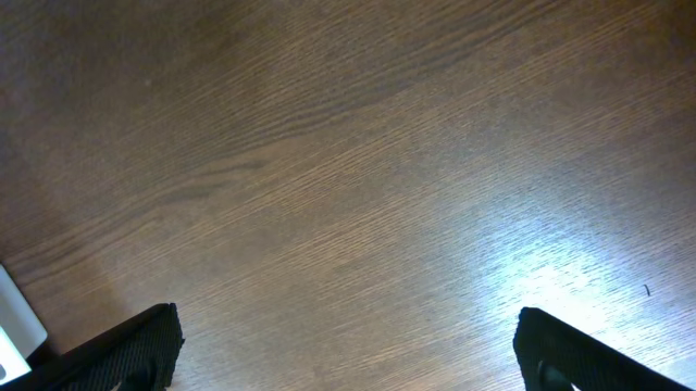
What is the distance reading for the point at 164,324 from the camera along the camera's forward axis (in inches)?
3.47

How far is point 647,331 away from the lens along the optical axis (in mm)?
281

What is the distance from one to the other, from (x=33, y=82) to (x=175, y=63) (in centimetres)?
11.8

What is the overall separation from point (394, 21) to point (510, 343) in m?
0.270

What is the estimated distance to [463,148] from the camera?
0.862 feet

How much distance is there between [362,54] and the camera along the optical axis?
255 millimetres

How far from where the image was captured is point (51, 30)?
266 millimetres

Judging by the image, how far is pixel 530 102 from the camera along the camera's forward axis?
0.254 metres

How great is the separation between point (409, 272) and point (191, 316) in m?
0.190

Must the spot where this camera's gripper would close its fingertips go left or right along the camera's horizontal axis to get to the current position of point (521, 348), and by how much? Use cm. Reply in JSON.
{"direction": "right", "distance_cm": 4.6}

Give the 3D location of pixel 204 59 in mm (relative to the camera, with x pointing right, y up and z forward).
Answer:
(-105, 101, 262)

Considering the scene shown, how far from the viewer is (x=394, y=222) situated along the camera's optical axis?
0.907ft

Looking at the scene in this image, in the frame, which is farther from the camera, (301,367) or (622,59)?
(301,367)

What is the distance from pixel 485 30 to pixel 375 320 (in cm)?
23.7

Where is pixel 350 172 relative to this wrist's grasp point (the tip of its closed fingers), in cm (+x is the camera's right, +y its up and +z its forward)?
(0.5, 5.2, 17.6)

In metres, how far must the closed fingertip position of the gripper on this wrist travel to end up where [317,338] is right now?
0.224

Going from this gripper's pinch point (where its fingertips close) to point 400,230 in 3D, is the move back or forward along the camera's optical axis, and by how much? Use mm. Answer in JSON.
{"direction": "forward", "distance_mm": 183}

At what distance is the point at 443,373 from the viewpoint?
29.8 cm

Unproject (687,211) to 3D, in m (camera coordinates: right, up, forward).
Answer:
(0.256, -0.013, 0.262)

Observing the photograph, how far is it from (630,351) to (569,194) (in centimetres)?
14.4

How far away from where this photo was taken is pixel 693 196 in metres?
0.259

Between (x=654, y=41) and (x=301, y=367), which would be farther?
(x=301, y=367)

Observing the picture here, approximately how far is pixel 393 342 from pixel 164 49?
29.5cm

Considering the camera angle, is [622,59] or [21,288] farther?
[21,288]

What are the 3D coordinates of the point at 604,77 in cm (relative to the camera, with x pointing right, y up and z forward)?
(18.4, 8.3, 24.8)
